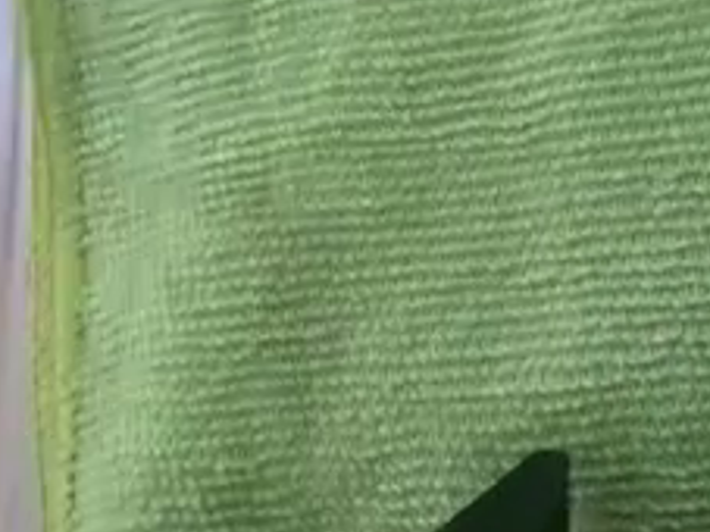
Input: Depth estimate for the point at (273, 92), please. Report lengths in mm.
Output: 123 millimeters.
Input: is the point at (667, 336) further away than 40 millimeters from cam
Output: Yes.
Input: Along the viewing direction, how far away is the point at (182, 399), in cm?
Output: 12 centimeters.
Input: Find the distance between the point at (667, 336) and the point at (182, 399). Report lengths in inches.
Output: 2 inches.
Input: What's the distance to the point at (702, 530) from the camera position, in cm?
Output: 10 centimeters.
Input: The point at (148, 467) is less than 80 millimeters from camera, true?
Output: No.
